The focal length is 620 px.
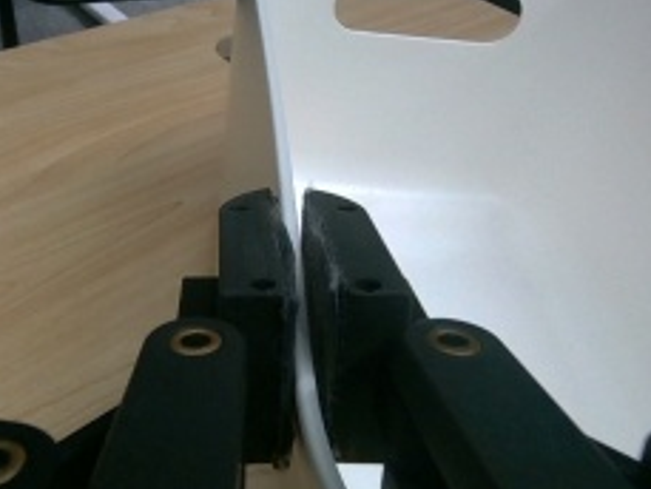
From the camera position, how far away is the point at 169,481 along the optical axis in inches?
2.07

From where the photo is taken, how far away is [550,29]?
28.6 centimetres

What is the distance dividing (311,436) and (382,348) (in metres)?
0.014

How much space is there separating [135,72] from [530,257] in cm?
26.1

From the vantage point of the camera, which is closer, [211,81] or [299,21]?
[299,21]

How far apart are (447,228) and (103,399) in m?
0.181

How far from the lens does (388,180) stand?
1.050 ft

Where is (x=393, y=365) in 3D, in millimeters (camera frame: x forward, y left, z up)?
(76, -8, -14)

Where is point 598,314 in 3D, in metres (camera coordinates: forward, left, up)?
(0.287, -0.116, -0.030)

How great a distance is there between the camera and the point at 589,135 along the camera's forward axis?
0.298 metres

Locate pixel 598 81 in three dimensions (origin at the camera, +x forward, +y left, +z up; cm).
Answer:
(28.9, -11.8, 7.2)

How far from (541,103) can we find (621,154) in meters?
0.041

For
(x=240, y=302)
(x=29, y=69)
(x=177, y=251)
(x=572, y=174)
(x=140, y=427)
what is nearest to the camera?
(x=140, y=427)

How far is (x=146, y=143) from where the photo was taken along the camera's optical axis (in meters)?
0.337

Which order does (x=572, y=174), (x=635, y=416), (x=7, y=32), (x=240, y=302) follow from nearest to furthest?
(x=240, y=302), (x=635, y=416), (x=572, y=174), (x=7, y=32)

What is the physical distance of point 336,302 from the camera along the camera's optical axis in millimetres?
78

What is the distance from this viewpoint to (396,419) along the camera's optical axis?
3.03 inches

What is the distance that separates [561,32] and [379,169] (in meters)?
0.099

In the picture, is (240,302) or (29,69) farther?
(29,69)

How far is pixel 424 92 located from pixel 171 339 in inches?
9.76

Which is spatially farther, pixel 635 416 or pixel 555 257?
pixel 555 257

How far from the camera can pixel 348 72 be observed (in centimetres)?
28.3

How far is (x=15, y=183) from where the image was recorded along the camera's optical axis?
295 mm
